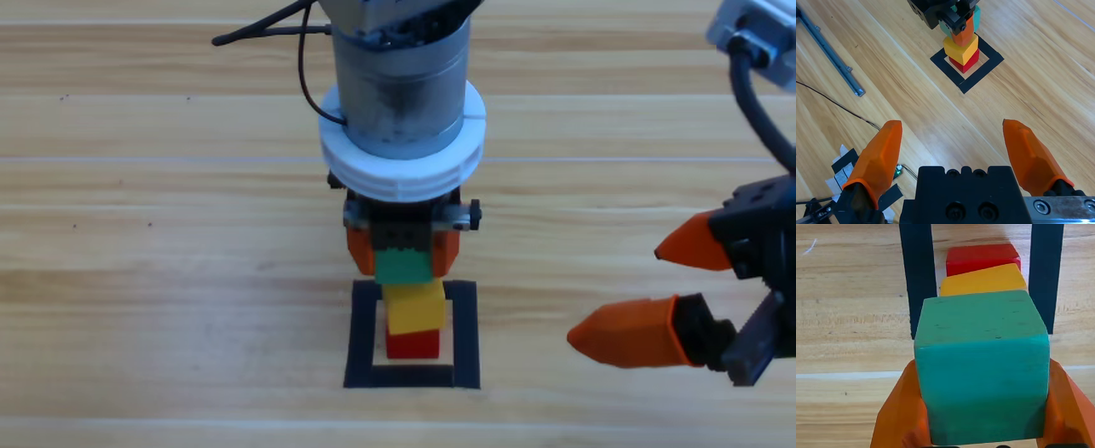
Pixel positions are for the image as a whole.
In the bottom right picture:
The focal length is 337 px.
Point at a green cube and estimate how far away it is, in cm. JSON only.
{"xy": [980, 364], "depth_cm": 11.0}
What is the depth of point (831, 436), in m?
0.292
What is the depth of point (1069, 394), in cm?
11.5
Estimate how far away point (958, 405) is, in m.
0.117
